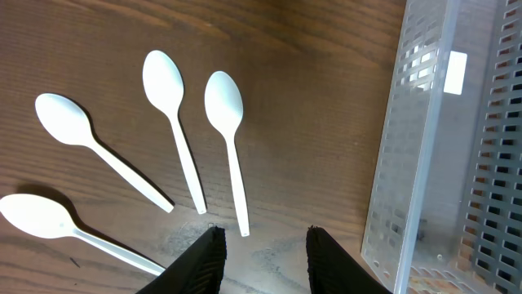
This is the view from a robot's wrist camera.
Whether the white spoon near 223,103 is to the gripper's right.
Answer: No.
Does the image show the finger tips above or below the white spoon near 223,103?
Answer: Below.
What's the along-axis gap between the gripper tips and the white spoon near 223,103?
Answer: 0.19 m.
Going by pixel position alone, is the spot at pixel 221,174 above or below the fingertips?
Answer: Above.
